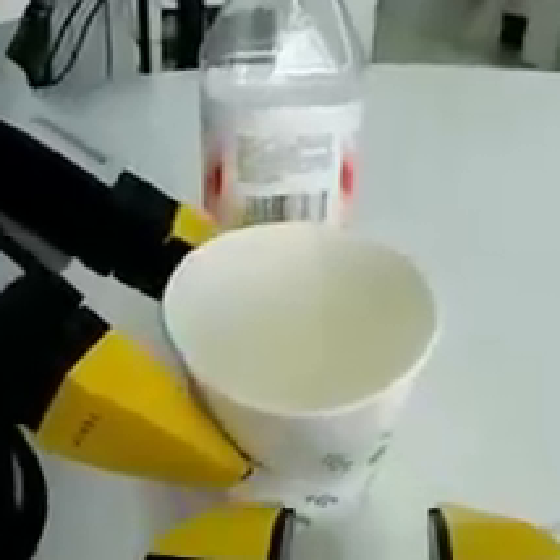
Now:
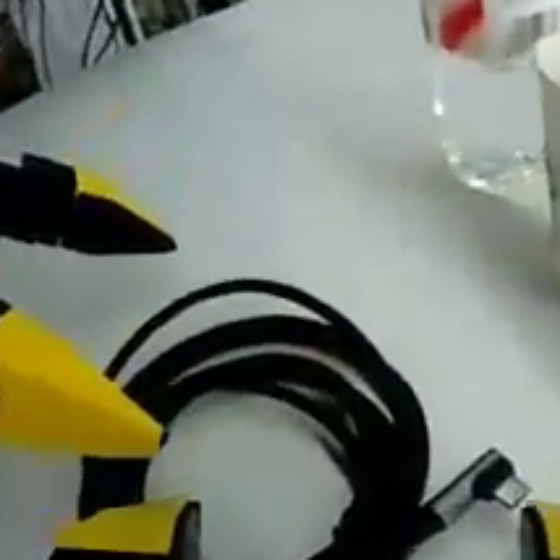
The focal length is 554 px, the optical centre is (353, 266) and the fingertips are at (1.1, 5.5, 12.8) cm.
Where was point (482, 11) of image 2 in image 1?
[222, 181]
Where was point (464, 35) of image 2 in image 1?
[215, 197]
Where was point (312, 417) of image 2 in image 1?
out of view
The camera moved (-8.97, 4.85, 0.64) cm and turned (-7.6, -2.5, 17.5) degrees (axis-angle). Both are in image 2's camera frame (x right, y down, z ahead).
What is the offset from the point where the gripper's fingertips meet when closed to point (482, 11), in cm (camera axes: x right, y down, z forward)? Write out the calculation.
Same point in image 1: (222, 181)
Lens distortion: large, but it mostly cancels out here
Without the rotation = (222, 181) rotated by (7.6, 2.5, -17.5) degrees = (213, 147)
Disparity in x = 213 - 482 = -269 px
Pixels from centre = 213 - 353 = -140 px
Depth = (focal length · move right - pixels from centre · move ahead) / disparity = (554 · (-8.97) - (-140) · 0.64) / (-269) = (-4969.38 - (-89.6)) / (-269) = -4879.78 / (-269) = 18.1 cm
Right of the camera ≈ 4.7 cm
Down from the camera ≈ -9.2 cm
Offset = (right, down, depth) - fingertips = (4.7, -9.2, 18.1) - (1.1, 5.5, 12.8) = (3.6, -14.7, 5.3) cm
Is that point where the fingertips would close? no
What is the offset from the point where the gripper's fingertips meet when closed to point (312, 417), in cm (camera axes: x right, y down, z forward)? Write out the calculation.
Same point in image 1: out of view, so can't triangulate
Depth ≈ 15.6 cm
Right of the camera ≈ -1.2 cm
Down from the camera ≈ 4.4 cm
Offset = (right, down, depth) - fingertips = (-1.2, 4.4, 15.6) - (1.1, 5.5, 12.8) = (-2.3, -1.1, 2.8) cm
Is that point where the fingertips would close? no
